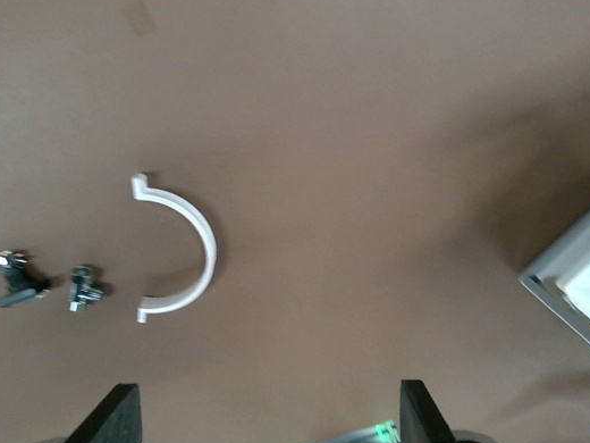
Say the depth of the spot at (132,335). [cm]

It's about 59.7 centimeters away.

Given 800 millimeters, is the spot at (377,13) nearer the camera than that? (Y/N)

Y

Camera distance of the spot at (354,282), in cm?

Somewhere near 58.4 centimeters.

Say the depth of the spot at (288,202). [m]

It's roughly 0.538 meters from the lens.

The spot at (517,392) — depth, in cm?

The spot at (517,392) sits about 66.7 centimeters away.

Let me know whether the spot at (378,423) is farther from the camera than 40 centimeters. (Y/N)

Y

